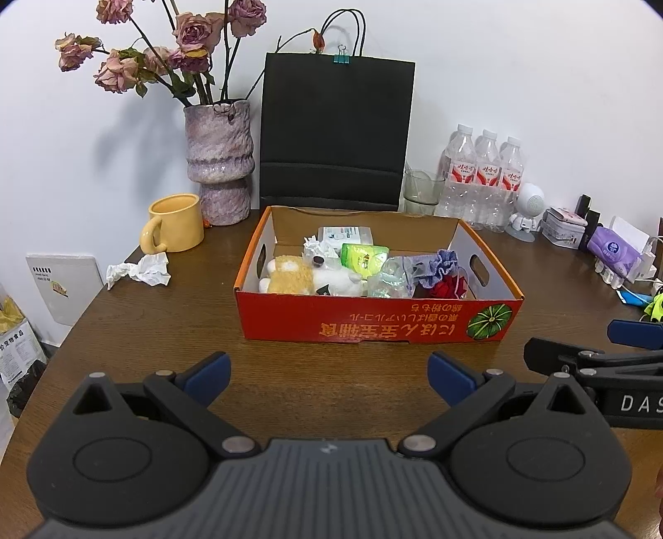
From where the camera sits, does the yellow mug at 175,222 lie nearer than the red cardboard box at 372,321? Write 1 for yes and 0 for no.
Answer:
0
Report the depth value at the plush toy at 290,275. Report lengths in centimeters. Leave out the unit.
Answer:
35.1
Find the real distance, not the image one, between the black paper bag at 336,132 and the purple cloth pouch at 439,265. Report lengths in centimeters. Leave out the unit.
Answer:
28.5
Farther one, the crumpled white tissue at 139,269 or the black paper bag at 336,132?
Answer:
black paper bag
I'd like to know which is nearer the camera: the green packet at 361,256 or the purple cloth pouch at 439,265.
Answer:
purple cloth pouch
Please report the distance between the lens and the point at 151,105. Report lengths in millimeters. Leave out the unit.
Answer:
528
